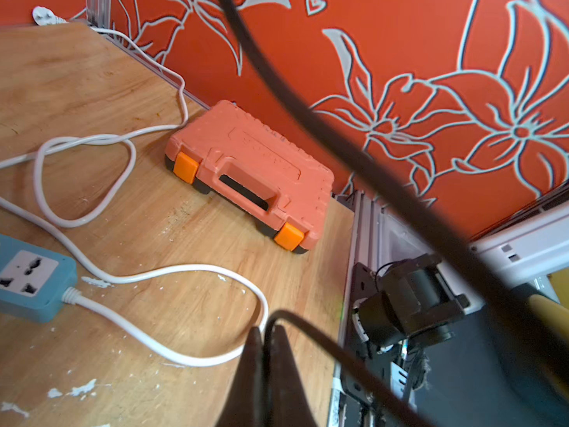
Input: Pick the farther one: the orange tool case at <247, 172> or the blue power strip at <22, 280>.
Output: The orange tool case is further away.
